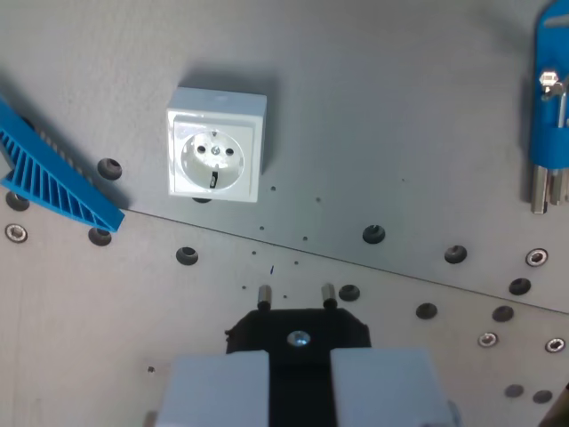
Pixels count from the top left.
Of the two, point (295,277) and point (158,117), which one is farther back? point (295,277)
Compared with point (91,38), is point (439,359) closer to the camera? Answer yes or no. no
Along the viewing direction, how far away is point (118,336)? 19.1 inches
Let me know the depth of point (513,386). 20.1 inches
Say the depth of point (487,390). 20.2 inches
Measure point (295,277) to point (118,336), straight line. 6.7 inches
